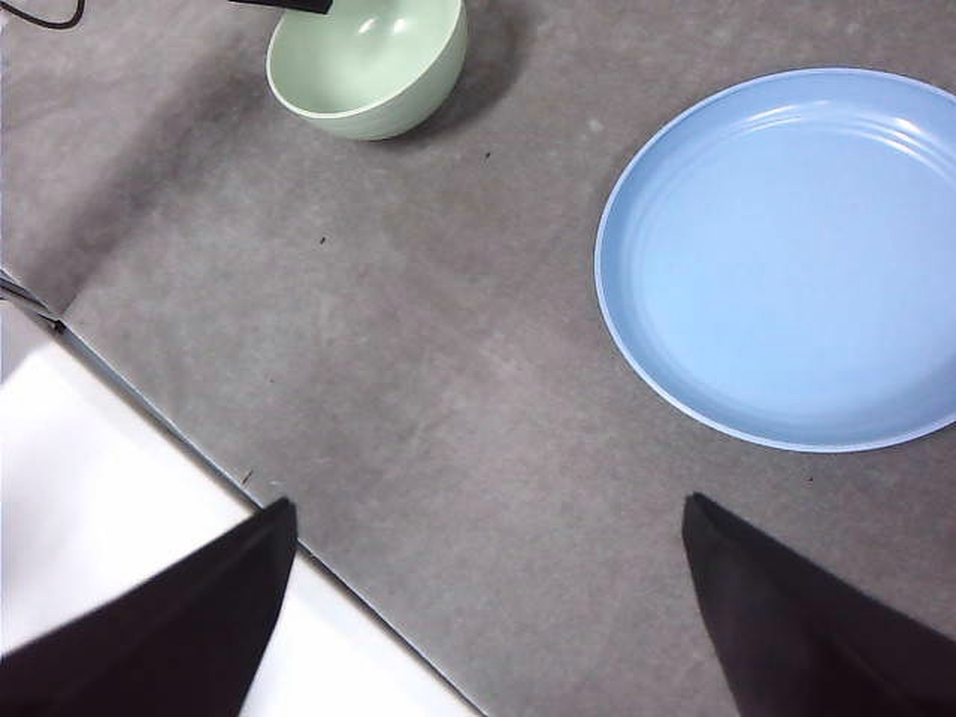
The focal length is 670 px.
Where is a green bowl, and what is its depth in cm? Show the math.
Location: (366, 67)
Edges: (266, 69), (460, 69)
Size in pixels = 460 - 266 = 194 px
Actual size ≈ 13.1 cm
Distance from the camera = focal length · actual size / size in pixels = 670 · 13.1 / 194 = 45.2 cm
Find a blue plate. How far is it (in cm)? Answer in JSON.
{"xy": [774, 254], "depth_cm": 34.8}
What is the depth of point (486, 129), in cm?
43.9
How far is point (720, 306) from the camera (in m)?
0.35
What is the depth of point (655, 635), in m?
0.31
